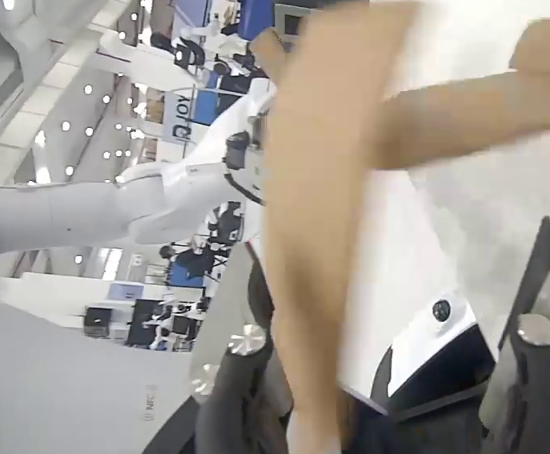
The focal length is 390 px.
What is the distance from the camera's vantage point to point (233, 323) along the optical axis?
0.101 metres

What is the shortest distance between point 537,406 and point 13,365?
0.456 metres

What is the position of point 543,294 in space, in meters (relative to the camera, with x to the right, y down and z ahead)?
(0.063, 0.016, 0.079)

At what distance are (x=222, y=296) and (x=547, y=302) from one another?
0.271 feet

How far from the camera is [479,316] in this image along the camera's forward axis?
0.859 ft

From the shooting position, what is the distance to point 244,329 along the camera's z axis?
97 mm

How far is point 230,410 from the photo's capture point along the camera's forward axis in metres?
0.077

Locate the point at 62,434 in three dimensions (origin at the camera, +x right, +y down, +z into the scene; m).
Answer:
(-0.191, 0.189, 0.383)

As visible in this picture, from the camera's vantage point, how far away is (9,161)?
5127 millimetres

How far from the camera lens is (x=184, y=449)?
80 mm

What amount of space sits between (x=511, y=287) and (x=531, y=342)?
20.1 cm

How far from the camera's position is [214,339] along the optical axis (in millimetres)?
98

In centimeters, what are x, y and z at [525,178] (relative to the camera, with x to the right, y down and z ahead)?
(17.4, -3.5, 23.8)

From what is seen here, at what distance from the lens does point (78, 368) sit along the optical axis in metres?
0.433

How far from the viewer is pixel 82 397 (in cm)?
41.1
